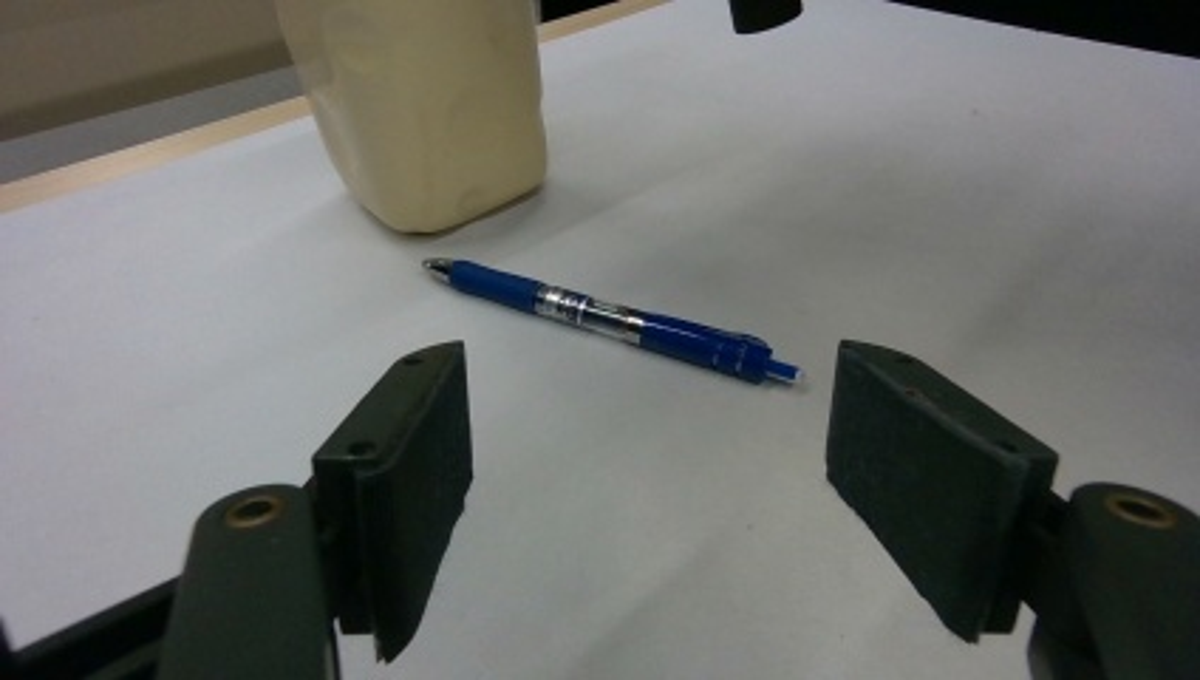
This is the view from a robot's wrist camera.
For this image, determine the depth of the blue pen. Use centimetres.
19.8
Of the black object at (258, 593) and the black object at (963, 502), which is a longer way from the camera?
black object at (963, 502)
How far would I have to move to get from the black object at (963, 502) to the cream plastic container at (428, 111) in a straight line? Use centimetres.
21.3
